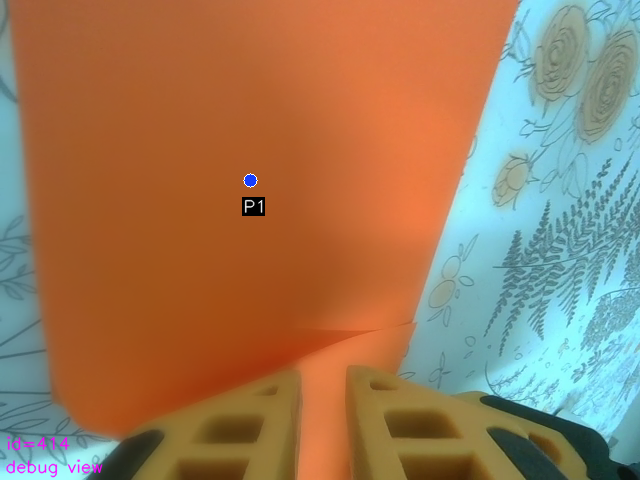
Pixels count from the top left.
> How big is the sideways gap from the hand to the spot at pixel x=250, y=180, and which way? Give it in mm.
left: 14 millimeters
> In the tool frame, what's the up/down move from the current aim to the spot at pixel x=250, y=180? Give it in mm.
up: 50 millimeters
